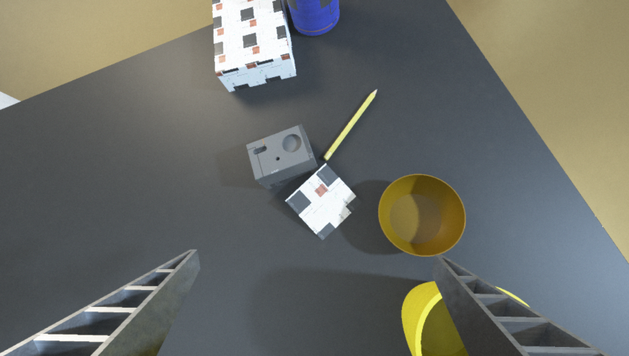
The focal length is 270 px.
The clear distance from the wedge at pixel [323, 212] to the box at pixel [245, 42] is 15.7 cm.
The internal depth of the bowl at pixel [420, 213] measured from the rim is 3.2 cm.
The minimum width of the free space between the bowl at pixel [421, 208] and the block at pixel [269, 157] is 8.7 cm.
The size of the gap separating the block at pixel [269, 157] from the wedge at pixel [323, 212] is 0.6 cm.
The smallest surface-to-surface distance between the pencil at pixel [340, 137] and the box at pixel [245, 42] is 11.2 cm.
